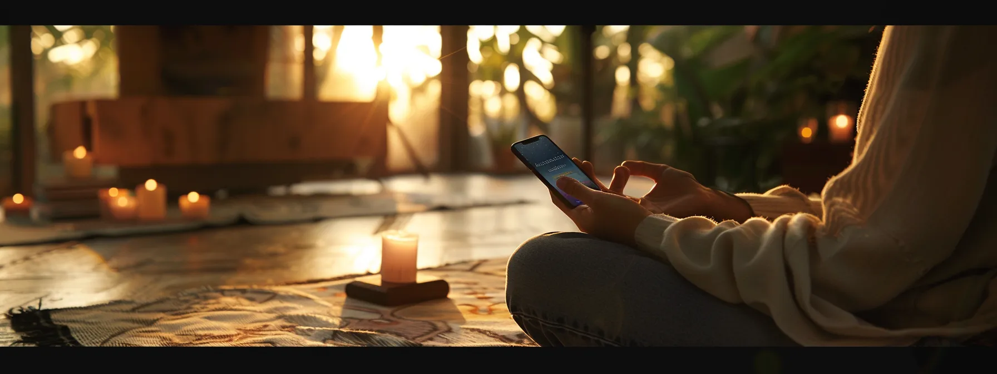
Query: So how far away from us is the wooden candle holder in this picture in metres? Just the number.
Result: 1.91
